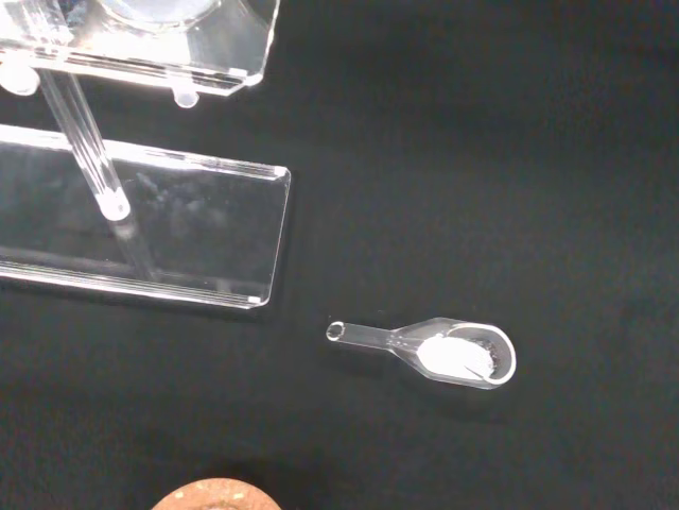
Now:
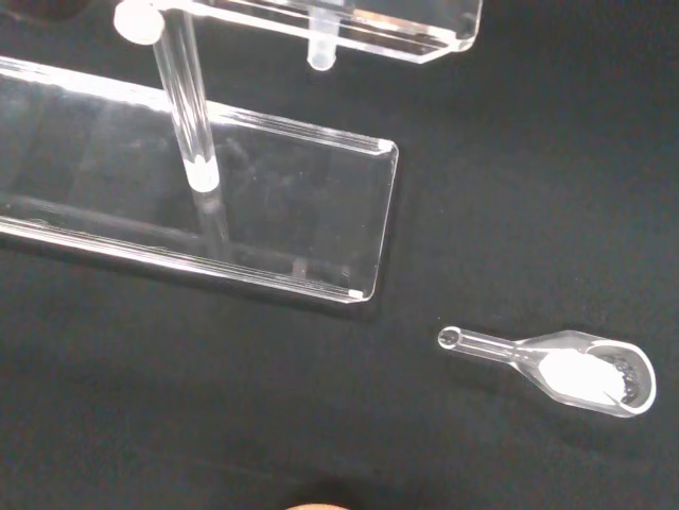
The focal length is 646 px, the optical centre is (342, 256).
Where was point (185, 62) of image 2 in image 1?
[77, 111]
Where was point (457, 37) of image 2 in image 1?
[248, 74]
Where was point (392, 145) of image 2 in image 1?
[285, 170]
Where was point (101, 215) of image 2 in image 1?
[26, 246]
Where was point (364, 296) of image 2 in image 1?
[261, 301]
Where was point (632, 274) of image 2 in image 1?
[498, 267]
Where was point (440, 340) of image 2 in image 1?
[328, 334]
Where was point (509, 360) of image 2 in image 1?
[387, 347]
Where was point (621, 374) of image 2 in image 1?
[488, 352]
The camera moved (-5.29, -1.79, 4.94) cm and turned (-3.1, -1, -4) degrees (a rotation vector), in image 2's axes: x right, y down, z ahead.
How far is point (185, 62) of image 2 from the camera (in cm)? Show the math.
Same point in image 1: (77, 111)
Lens distortion: small
Without the rotation = (77, 111) rotated by (3.1, 1, 4) degrees = (98, 57)
Disparity in x = 98 - 185 = -87 px
Pixels from centre = 98 - 342 = -244 px
Depth = (focal length * move right - pixels from centre * move ahead) / disparity = (646 * (-5.29) - (-244) * 4.94) / (-87) = (-3417.34 - (-1205.36)) / (-87) = -2211.98 / (-87) = 25.4 cm
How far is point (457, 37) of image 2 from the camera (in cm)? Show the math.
Same point in image 1: (248, 74)
Lens distortion: small
Without the rotation = (248, 74) rotated by (3.1, 1, 4) degrees = (272, 30)
Disparity in x = 272 - 457 = -185 px
Pixels from centre = 272 - 342 = -70 px
Depth = (focal length * move right - pixels from centre * move ahead) / disparity = (646 * (-5.29) - (-70) * 4.94) / (-185) = (-3417.34 - (-345.8)) / (-185) = -3071.54 / (-185) = 16.6 cm
